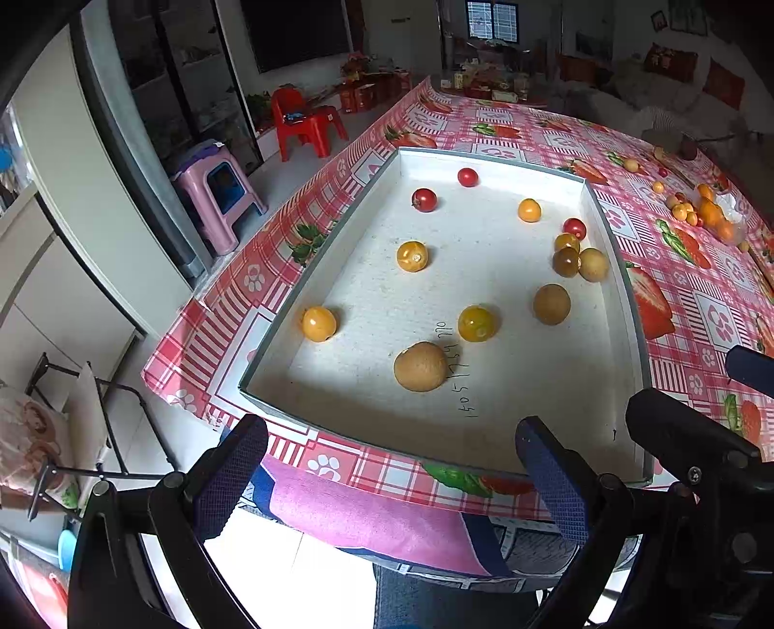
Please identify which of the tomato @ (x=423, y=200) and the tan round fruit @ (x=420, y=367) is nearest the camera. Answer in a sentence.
Between the tomato @ (x=423, y=200) and the tan round fruit @ (x=420, y=367), the lens is nearest to the tan round fruit.
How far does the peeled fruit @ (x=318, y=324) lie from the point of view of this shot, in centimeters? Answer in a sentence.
The peeled fruit @ (x=318, y=324) has a depth from the camera of 17.5 centimeters.
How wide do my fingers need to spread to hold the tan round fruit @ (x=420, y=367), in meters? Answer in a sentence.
The real width of the tan round fruit @ (x=420, y=367) is roughly 0.027 meters.
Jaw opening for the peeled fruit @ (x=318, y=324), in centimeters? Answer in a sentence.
The peeled fruit @ (x=318, y=324) is roughly 2.1 centimeters across.
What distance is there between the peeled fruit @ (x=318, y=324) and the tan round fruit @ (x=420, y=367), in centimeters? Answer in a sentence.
The direct distance between the peeled fruit @ (x=318, y=324) and the tan round fruit @ (x=420, y=367) works out to 6.9 centimeters.
